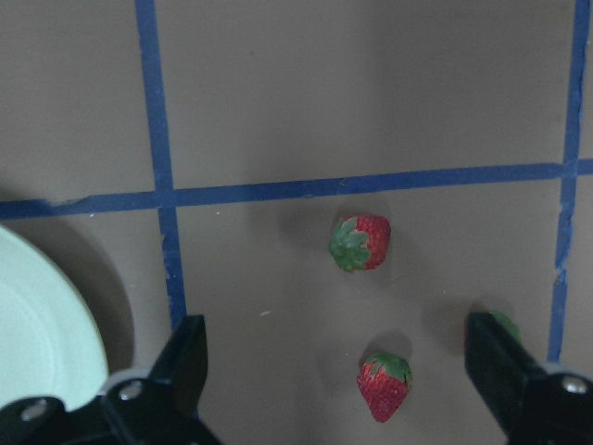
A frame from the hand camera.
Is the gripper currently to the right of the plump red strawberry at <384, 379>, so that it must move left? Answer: no
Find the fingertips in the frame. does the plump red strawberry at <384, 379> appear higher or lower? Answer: lower
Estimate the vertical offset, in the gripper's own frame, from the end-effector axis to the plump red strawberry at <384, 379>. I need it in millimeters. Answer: 69 millimeters down
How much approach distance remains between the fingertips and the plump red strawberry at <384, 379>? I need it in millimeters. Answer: 77 millimeters
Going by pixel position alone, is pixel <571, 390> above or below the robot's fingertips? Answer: below
